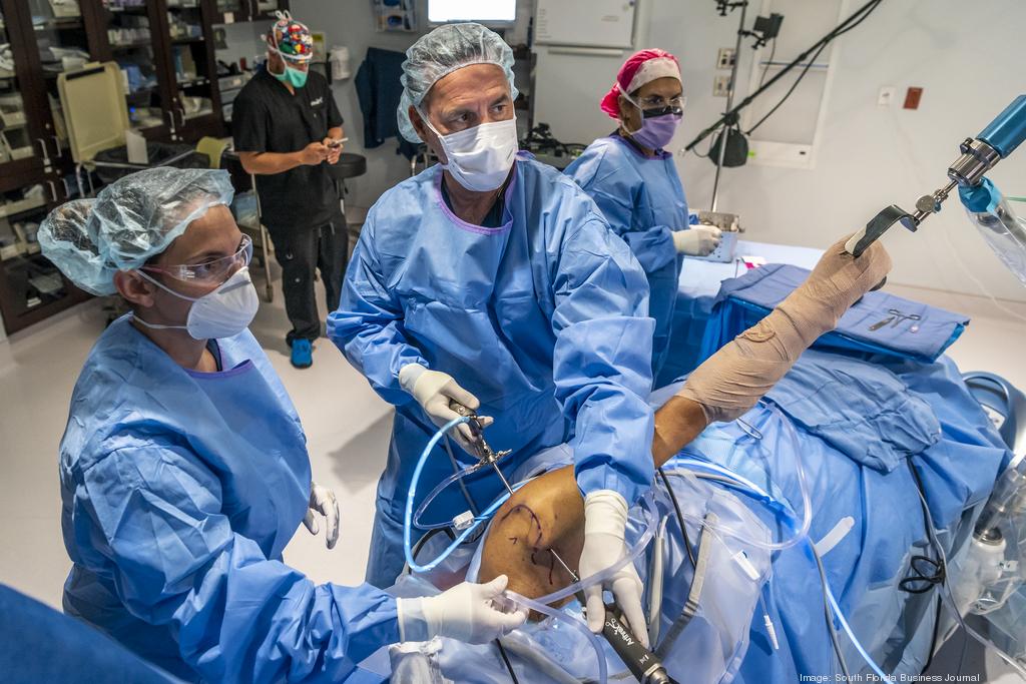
est. distance the beige compression wrap near (785, 332) to the blue tubing near (413, 497) (m): 0.72
the beige compression wrap near (785, 332) aperture needed (m): 0.09
object width the clear plastic tubing near (618, 564) (m): 0.01
closest between the black cable near (935, 578) and the white latex glove near (607, 555): white latex glove
depth order the beige compression wrap near (785, 332) vs the clear plastic tubing near (618, 564) - farther: beige compression wrap
straight-line distance the black cable near (935, 578) to the white latex glove near (607, 555) (m): 0.82
